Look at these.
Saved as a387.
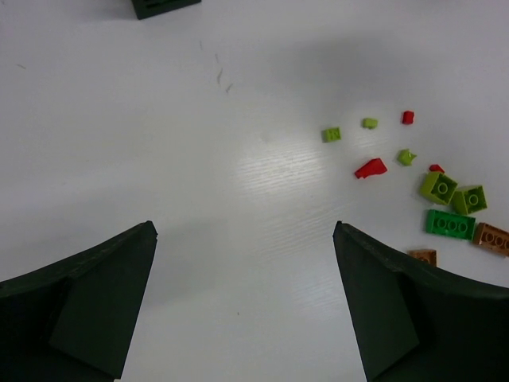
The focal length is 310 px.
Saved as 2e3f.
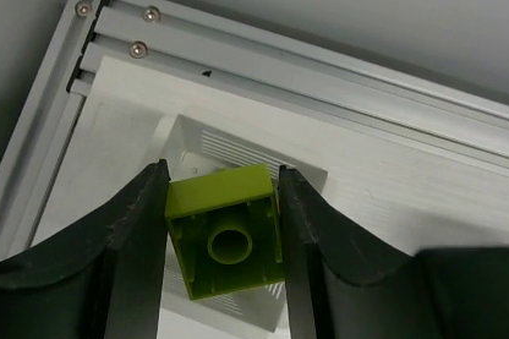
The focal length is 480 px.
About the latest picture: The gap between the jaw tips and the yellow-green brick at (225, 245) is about 2.1 centimeters.
